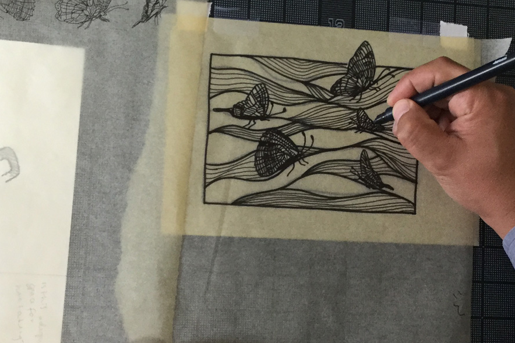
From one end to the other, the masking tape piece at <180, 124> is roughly 13.5 cm.
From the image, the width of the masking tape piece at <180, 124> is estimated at 1.8 cm.
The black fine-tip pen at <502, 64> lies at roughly 47.6 cm from the camera.
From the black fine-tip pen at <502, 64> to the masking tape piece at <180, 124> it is 19.7 cm.
